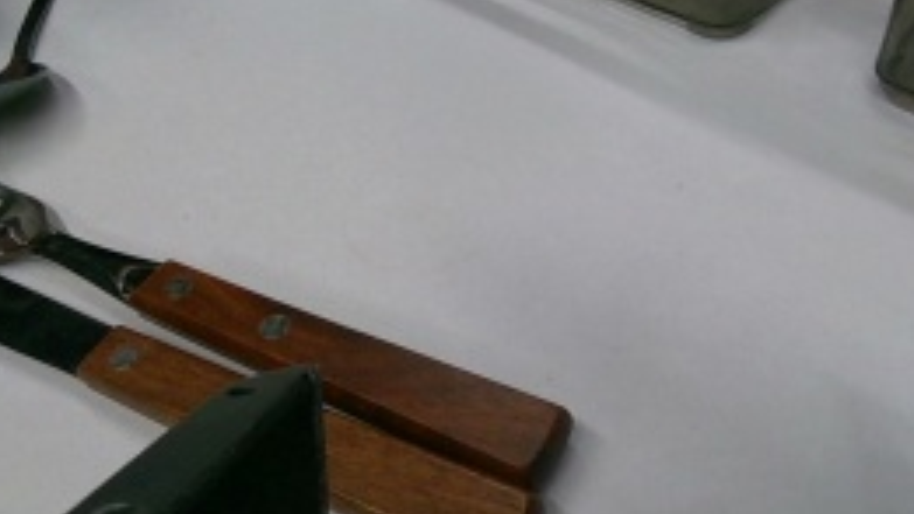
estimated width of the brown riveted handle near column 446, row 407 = 1.4 cm
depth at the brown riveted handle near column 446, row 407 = 13.3 cm
